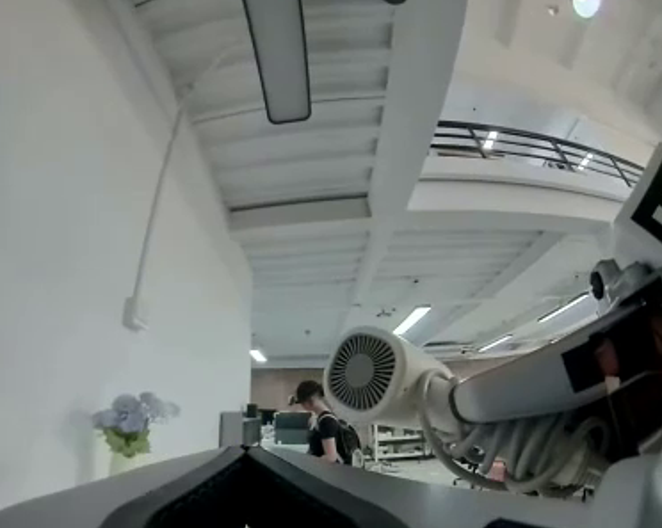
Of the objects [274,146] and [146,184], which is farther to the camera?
[274,146]

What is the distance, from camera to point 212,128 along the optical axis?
142.1 centimetres

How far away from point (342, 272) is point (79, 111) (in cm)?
273.8

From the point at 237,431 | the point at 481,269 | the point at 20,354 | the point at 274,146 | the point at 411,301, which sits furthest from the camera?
the point at 411,301

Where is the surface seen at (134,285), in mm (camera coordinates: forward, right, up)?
(695, -611, -48)

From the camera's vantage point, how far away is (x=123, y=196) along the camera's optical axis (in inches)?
26.91

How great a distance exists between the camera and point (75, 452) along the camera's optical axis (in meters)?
0.321

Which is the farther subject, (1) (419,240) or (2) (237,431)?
(1) (419,240)

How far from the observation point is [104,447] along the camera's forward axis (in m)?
0.415

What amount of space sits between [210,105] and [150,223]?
2.837 feet

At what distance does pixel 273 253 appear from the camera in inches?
100.33

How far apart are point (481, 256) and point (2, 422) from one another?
3801 mm

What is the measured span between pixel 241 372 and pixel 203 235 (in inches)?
47.16

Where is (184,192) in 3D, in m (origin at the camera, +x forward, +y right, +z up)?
(1.177, -0.685, 0.375)

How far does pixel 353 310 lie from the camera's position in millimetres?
3923

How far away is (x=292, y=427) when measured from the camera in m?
3.478

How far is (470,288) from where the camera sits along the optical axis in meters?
3.899
